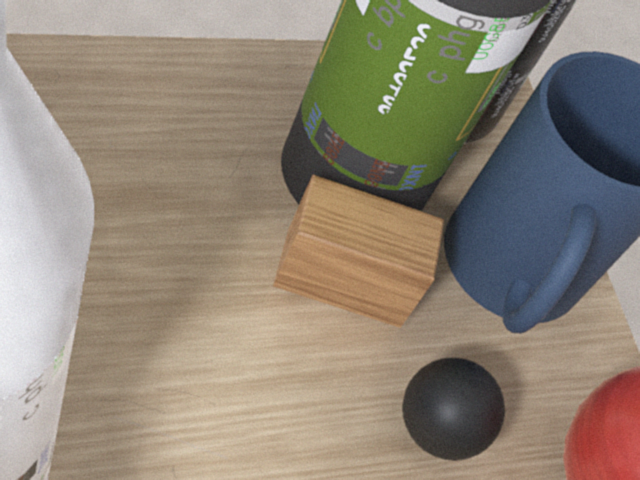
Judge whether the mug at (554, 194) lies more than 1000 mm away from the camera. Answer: No.
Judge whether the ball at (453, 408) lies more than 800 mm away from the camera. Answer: No.
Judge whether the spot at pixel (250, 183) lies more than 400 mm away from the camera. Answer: Yes.
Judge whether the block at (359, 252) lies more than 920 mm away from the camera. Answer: No.
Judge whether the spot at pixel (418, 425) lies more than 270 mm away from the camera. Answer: Yes.
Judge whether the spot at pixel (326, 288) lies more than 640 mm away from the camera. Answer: No.
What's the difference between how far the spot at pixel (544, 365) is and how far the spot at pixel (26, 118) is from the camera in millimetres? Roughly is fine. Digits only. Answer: 281
